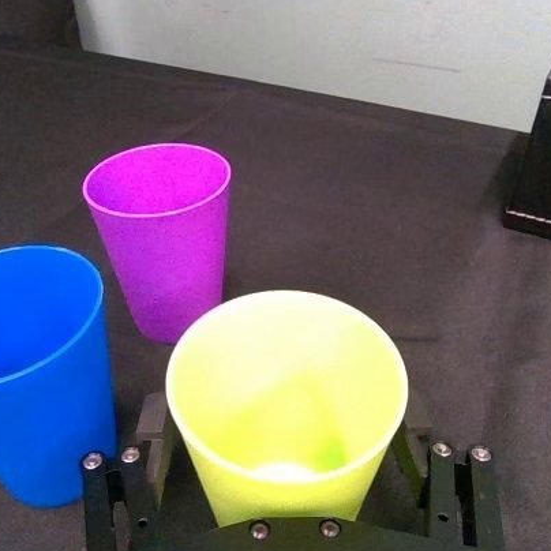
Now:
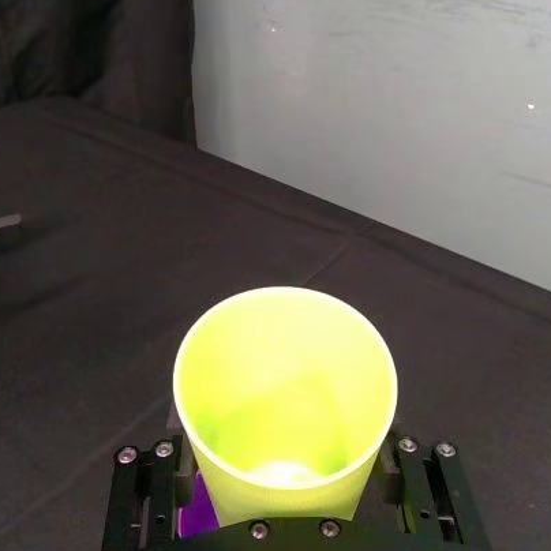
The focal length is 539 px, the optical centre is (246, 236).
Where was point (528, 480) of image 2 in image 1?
[399, 215]
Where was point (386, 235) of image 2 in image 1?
[269, 88]
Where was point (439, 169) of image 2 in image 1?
[317, 67]
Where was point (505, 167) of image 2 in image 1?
[373, 53]
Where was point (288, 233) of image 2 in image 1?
[179, 95]
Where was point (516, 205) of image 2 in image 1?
[386, 88]
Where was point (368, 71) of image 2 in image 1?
out of view
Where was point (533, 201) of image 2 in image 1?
[400, 81]
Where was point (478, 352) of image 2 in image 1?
[354, 149]
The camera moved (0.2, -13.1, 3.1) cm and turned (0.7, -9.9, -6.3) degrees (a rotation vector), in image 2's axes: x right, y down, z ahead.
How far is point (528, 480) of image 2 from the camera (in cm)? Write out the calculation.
Same point in image 1: (399, 215)
Lens distortion: small
Without the rotation = (399, 215) rotated by (-0.7, 9.9, 6.3) degrees = (507, 244)
Disparity in y = 244 − 480 = -236 px
Pixels from centre = 244 − 236 = 8 px
Depth = (focal length × move down − pixels from centre × move ahead) ÷ disparity = (539 × (-13.1) − 8 × 3.1) ÷ (-236) = (-7060.9 − 24.8) ÷ (-236) = -7085.7 ÷ (-236) = 30.0 cm
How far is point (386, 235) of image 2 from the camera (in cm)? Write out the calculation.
Same point in image 1: (269, 88)
Lens distortion: small
Without the rotation = (269, 88) rotated by (-0.7, 9.9, 6.3) degrees = (380, 100)
Disparity in y = 100 − 235 = -135 px
Pixels from centre = 100 − 236 = -136 px
Depth = (focal length × move down − pixels from centre × move ahead) ÷ disparity = (539 × (-13.1) − (-136) × 3.1) ÷ (-135) = (-7060.9 − (-421.6)) ÷ (-135) = -6639.3 ÷ (-135) = 49.2 cm
